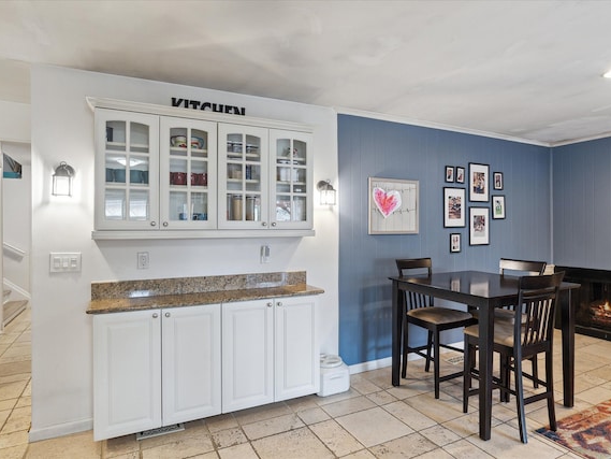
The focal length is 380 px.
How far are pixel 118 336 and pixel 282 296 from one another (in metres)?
1.11

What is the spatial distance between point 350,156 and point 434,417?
2.30 m

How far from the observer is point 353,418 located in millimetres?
2799

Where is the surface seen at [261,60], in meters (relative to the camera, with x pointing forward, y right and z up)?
(2.56, -0.29, 1.12)

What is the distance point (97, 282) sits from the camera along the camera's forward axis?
2744mm

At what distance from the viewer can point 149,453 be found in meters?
2.41

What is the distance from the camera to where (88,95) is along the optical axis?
8.93ft

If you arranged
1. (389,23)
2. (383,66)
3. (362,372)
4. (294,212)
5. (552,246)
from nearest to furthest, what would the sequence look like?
(389,23), (383,66), (294,212), (362,372), (552,246)

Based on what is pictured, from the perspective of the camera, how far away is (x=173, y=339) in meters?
2.57

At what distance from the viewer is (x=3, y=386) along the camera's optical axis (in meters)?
3.42

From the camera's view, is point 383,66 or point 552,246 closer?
point 383,66

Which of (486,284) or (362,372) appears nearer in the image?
(486,284)

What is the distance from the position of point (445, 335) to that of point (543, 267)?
4.39ft

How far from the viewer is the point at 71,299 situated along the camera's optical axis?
2691mm

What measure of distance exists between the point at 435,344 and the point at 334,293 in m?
0.97

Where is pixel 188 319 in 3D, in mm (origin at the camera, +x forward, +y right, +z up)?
(2610, -787, -607)

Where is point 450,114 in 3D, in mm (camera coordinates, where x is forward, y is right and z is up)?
(3792, 1445, 1144)

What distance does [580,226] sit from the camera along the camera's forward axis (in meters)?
4.89

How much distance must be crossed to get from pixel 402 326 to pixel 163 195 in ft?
7.83

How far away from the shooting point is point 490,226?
4584 mm

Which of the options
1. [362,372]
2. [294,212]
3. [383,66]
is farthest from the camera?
[362,372]

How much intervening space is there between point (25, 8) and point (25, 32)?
29 cm

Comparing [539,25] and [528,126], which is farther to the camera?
[528,126]
